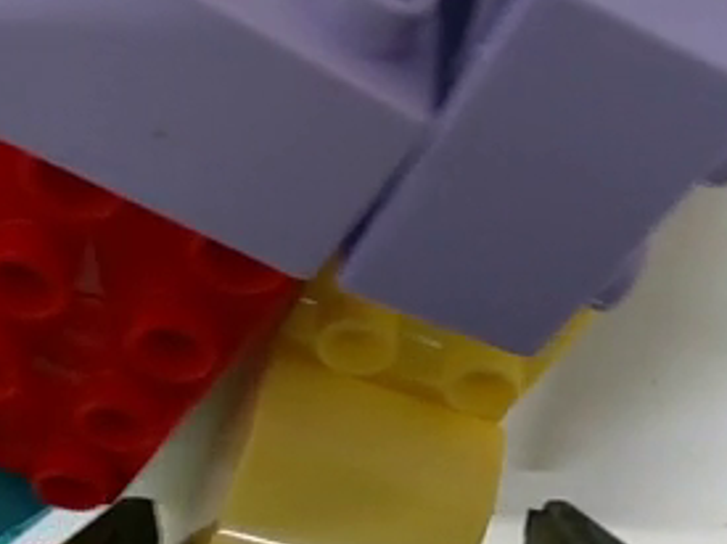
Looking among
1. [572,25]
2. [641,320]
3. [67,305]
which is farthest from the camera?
[641,320]

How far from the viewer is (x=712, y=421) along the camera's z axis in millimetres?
143

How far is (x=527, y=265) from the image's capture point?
0.269ft

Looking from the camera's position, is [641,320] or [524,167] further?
[641,320]

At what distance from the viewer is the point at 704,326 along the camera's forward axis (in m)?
0.130

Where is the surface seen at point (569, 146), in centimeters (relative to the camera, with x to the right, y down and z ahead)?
(1.4, -0.9, 7.4)

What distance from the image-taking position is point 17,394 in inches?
4.50

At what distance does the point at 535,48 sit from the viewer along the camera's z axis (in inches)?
2.73

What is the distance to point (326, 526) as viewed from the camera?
0.114 meters

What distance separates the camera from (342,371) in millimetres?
115

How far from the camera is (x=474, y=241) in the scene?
0.265 ft

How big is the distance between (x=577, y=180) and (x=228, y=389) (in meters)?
0.072

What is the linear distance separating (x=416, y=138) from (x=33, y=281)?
0.158ft

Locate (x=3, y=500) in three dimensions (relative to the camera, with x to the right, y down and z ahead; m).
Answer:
(-0.046, 0.029, 0.130)

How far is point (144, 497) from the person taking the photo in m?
0.149

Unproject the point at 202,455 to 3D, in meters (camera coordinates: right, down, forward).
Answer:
(-0.022, 0.026, 0.143)

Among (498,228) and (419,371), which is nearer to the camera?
(498,228)

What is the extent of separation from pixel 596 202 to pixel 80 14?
0.038m

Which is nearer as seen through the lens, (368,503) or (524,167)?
(524,167)

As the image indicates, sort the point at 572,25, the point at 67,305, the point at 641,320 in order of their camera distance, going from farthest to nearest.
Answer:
the point at 641,320
the point at 67,305
the point at 572,25

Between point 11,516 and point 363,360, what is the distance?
5.3cm

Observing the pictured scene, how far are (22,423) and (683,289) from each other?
8.0cm
